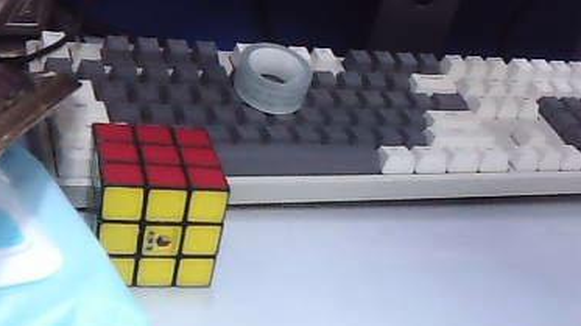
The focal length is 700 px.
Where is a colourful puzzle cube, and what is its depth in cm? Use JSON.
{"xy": [162, 189], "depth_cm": 29.7}
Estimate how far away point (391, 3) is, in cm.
54.0
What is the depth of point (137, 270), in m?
0.325
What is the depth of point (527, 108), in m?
0.509
